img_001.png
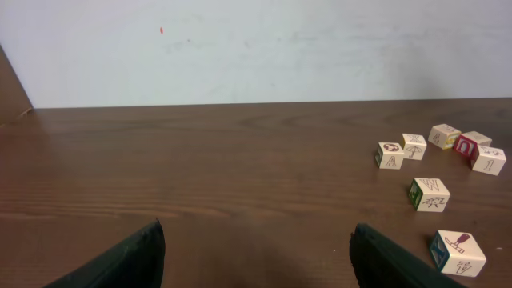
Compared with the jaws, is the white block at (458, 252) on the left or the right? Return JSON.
{"answer": "right"}
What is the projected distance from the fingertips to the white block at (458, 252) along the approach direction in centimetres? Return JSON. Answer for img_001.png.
{"answer_cm": 9.9}
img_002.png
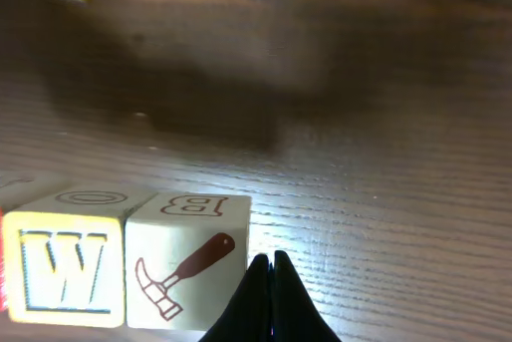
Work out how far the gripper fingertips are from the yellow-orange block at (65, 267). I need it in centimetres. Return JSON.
{"answer_cm": 5.3}
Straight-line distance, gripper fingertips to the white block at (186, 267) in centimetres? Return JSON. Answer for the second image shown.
{"answer_cm": 2.4}
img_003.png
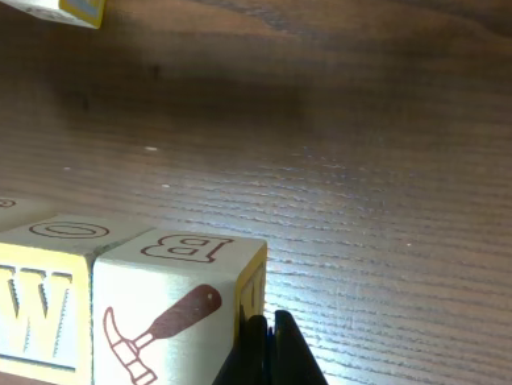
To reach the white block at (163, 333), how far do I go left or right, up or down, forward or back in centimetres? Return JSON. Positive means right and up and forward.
{"right_cm": -1.8, "up_cm": 1.2, "forward_cm": -0.8}
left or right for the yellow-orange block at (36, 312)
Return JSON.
{"answer": "left"}
